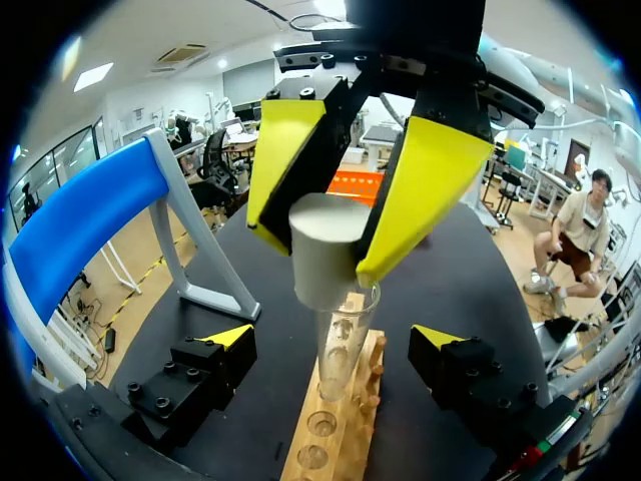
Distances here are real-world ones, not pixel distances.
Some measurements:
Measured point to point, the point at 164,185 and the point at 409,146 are 21.5 centimeters apart.
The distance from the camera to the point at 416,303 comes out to 30.8 centimeters.
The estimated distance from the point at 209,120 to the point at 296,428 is 331.4 centimeters.
